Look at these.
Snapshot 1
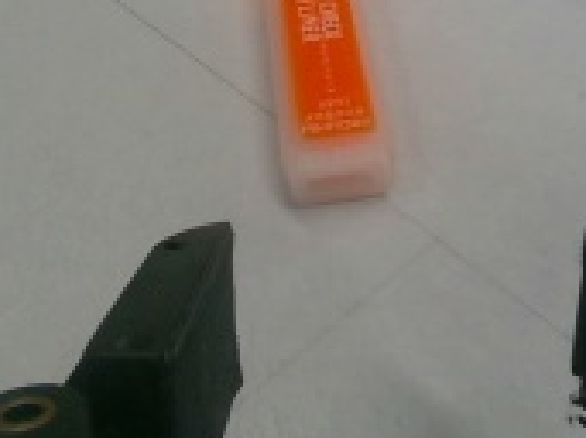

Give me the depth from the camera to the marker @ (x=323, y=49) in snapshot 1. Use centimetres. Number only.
18.8
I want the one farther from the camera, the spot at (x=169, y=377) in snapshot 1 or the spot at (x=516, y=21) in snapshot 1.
spot at (x=516, y=21) in snapshot 1
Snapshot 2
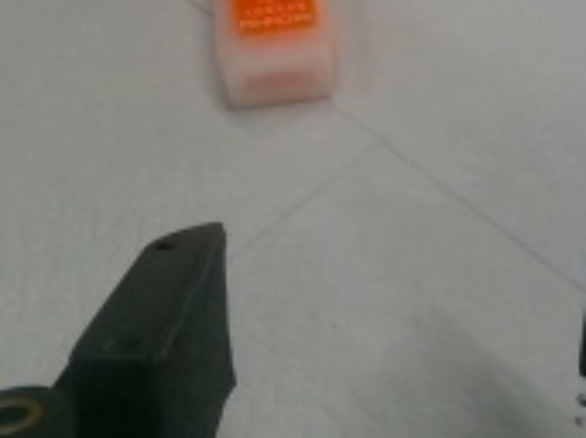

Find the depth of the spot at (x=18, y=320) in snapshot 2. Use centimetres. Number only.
14.5
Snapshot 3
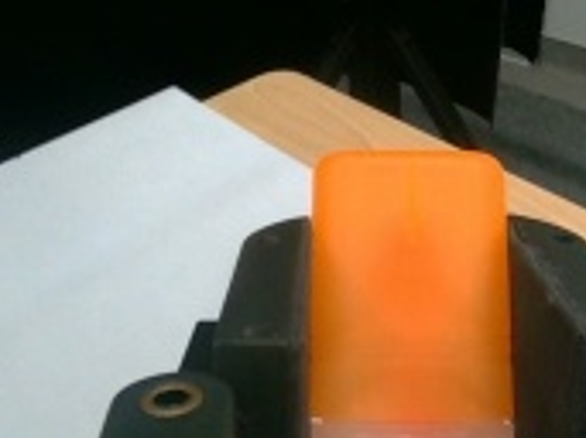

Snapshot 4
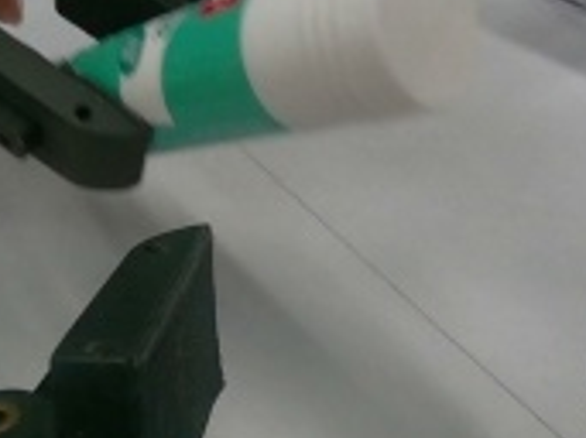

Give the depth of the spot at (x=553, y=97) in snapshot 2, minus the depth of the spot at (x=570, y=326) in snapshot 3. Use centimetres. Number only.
9.4
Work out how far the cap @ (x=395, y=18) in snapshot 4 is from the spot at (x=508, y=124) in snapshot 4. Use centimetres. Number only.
12.0
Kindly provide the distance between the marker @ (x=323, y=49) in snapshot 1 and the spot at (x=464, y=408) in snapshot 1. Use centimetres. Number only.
9.5
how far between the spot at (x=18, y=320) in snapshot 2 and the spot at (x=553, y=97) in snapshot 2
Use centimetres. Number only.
12.0
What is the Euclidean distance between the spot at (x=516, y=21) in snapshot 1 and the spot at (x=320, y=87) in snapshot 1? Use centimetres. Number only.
7.0
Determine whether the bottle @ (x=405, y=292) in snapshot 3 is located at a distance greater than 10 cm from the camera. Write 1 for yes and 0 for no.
0
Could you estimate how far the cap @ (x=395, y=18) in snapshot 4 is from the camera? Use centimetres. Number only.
9.9
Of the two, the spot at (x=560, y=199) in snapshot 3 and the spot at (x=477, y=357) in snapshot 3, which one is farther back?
spot at (x=560, y=199) in snapshot 3
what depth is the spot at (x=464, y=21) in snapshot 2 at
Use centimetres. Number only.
17.9
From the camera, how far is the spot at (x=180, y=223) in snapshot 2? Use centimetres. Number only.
15.4
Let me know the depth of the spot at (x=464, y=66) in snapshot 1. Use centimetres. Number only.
20.2
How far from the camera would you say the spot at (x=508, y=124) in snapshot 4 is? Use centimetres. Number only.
20.9
